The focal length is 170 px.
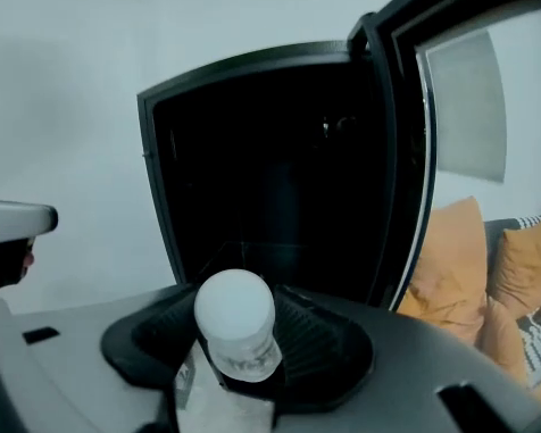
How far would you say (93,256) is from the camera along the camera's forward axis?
13.93 inches

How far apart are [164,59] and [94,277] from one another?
807 millimetres

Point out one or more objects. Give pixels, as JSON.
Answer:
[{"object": "fridge", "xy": [274, 185]}]

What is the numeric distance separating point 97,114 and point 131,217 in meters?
0.389

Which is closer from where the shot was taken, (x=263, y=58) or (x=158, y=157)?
(x=263, y=58)

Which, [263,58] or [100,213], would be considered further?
[100,213]

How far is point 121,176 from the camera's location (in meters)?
0.451

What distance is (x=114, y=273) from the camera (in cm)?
42.2

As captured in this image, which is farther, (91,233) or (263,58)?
(91,233)

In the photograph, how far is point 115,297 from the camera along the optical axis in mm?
413

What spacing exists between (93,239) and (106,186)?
0.177 meters

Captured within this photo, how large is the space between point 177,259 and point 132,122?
58.4 centimetres

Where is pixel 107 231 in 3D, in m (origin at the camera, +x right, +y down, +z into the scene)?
(-0.526, 0.059, 0.408)

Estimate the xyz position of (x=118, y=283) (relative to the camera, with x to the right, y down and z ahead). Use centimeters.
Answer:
(-51.1, 24.8, 43.5)

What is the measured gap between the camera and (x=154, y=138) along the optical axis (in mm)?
221

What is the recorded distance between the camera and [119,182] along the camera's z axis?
0.448m

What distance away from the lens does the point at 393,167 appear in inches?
5.98

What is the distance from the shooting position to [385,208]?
0.170 meters
